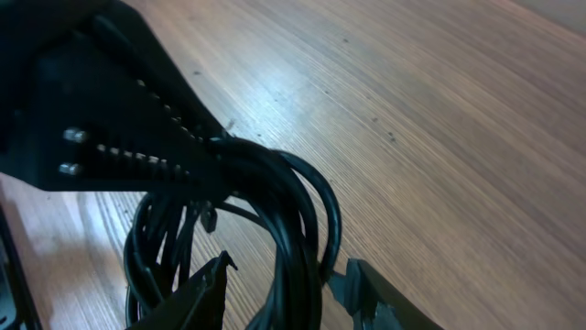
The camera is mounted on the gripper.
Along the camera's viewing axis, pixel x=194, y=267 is 34.7 centimeters out.
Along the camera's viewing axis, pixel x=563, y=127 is 33.1 centimeters out.
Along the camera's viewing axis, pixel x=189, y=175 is 12.4 centimeters out.
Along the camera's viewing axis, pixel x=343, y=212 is 34.0 centimeters out.
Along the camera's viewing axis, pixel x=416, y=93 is 37.9 centimeters out.
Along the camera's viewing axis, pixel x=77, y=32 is 9.5 centimeters out.
